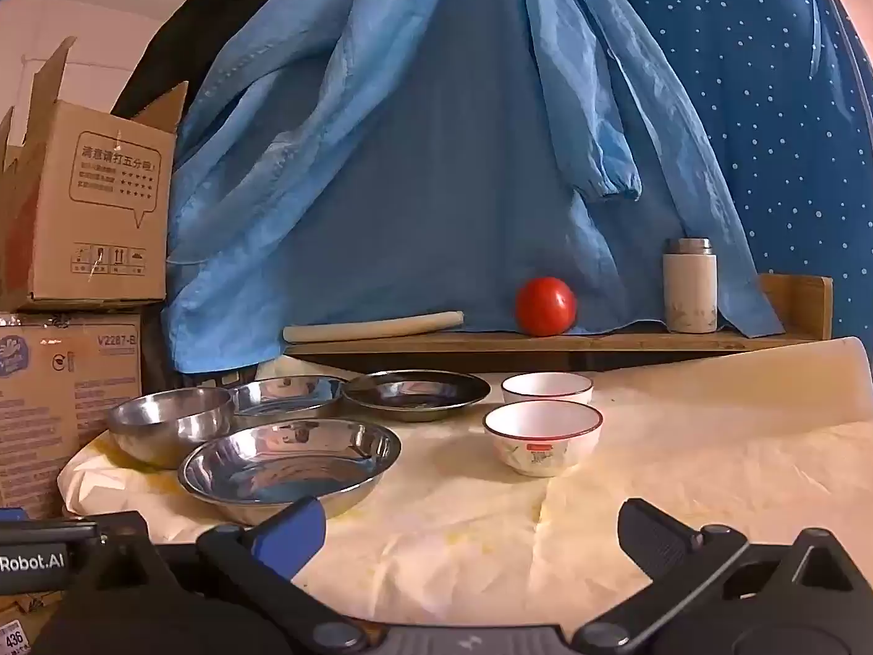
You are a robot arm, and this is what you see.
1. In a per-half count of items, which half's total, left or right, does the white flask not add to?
left
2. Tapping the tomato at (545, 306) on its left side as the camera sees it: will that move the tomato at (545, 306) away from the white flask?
no
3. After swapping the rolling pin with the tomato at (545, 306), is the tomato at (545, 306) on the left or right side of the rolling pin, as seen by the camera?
left
